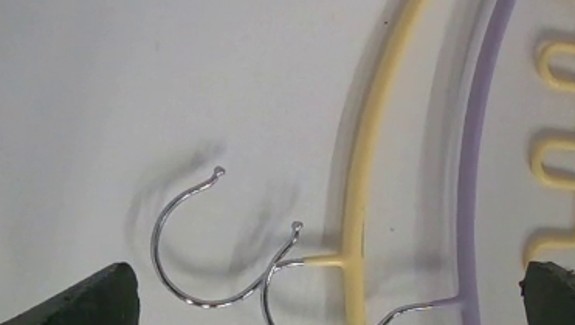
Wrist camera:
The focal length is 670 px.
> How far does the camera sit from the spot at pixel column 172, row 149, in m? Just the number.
0.272
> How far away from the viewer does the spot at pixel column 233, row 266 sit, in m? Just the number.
0.273
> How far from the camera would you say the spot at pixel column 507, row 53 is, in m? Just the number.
0.311
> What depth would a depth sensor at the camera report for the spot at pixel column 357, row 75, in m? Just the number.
0.293
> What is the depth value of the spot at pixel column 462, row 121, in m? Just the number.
0.303
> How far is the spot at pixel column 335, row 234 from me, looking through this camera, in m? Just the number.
0.284
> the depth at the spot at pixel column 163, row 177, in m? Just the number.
0.270
